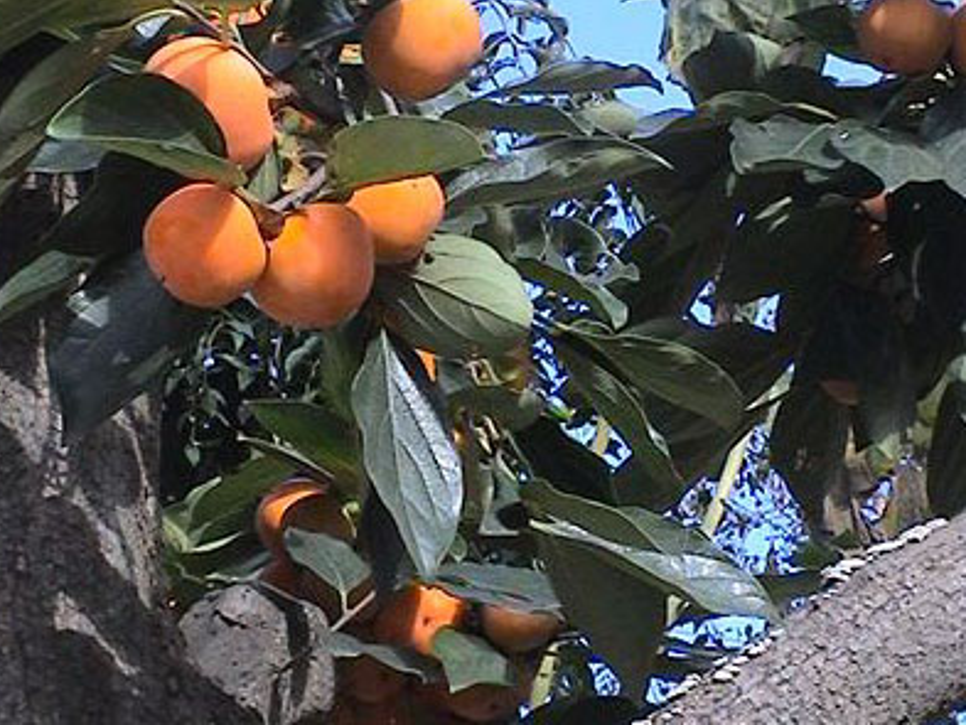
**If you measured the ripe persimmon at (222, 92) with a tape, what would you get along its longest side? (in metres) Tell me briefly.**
It's about 0.08 metres long.

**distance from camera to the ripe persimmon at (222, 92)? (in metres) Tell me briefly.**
Depth: 1.88 metres.

